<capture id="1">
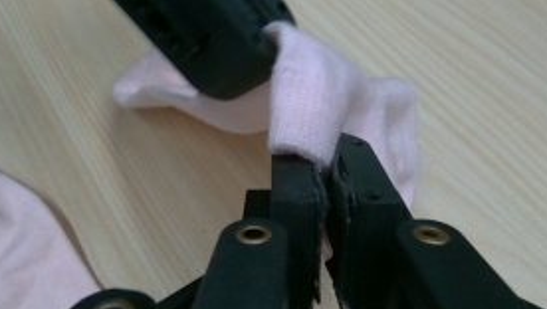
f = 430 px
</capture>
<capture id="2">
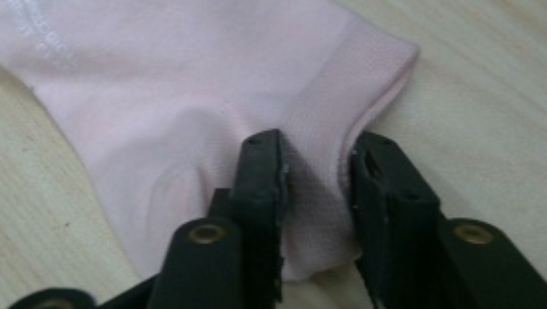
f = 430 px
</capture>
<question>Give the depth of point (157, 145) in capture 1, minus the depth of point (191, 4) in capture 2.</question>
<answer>3.7 in</answer>
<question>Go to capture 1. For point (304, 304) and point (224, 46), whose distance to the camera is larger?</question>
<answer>point (224, 46)</answer>
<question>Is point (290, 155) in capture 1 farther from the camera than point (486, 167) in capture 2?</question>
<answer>no</answer>
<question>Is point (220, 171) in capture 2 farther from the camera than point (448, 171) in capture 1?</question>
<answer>no</answer>
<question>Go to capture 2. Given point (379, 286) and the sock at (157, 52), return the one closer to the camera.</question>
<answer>point (379, 286)</answer>
